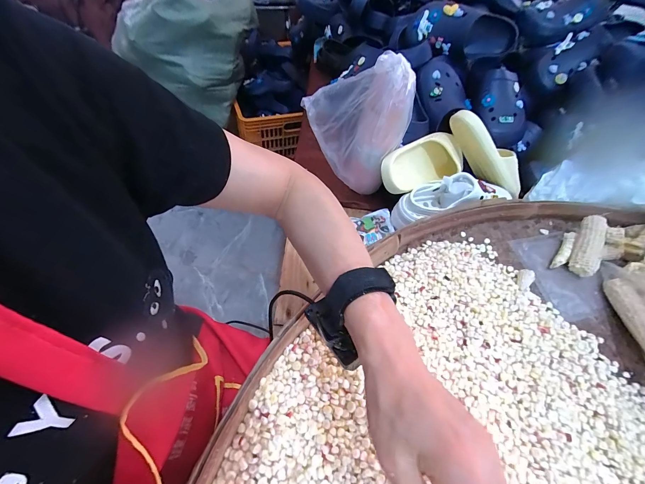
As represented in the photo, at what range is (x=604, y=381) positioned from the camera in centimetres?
39.6

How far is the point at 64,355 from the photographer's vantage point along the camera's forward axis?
0.14 meters

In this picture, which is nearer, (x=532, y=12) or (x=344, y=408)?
(x=344, y=408)

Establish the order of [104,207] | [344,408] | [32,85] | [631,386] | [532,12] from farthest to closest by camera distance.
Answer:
[532,12]
[631,386]
[344,408]
[104,207]
[32,85]

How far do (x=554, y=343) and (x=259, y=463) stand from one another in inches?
17.31

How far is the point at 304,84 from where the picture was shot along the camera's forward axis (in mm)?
1341

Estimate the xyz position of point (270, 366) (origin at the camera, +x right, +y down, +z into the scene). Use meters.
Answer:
(-0.064, 0.155, 0.342)

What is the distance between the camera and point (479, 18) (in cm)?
67.6

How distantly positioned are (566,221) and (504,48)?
48.8 cm

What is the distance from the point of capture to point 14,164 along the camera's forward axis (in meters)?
0.13

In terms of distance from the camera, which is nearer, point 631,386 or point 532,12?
point 631,386

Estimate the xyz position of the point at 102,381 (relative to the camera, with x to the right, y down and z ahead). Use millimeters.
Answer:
(-124, 79, 156)

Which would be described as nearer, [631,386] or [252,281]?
[631,386]

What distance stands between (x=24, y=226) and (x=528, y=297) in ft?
1.92

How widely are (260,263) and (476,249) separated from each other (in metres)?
0.89

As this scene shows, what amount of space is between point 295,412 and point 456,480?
0.774ft

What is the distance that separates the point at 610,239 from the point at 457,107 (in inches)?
14.72

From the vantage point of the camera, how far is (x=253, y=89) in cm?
134.8

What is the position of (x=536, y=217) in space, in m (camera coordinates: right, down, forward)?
(0.429, -0.049, 0.552)

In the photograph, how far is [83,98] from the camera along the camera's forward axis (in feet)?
0.46

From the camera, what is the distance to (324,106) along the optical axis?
1.625ft

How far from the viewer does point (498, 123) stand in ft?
2.00

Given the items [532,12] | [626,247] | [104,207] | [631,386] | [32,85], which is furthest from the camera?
[532,12]
